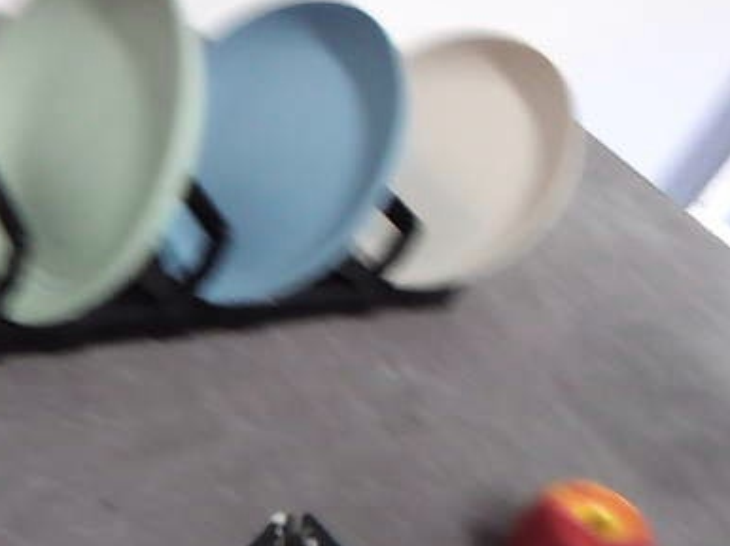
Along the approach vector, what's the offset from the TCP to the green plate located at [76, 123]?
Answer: 14.8 inches.
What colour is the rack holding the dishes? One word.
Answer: Black
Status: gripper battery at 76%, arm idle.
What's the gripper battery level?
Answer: 76%
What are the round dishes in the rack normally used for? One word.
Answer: Eating
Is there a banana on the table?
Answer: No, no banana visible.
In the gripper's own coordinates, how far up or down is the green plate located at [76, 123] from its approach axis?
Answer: 1.3 inches up.
